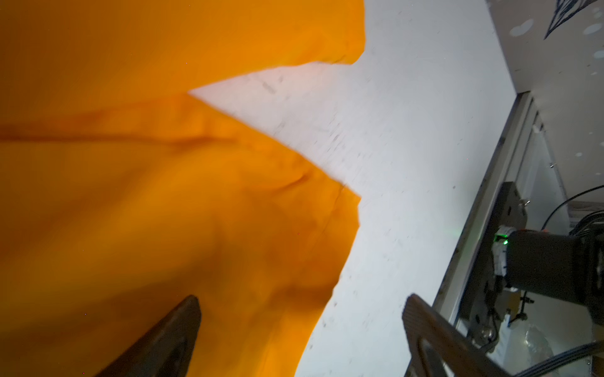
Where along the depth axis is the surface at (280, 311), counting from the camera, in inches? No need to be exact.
5 in.
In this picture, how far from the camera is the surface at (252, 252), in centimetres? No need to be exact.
12 cm.
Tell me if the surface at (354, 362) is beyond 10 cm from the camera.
Yes.
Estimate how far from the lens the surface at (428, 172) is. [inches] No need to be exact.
8 in.
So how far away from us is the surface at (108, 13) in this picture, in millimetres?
89 mm.
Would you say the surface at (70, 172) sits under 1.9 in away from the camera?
No.
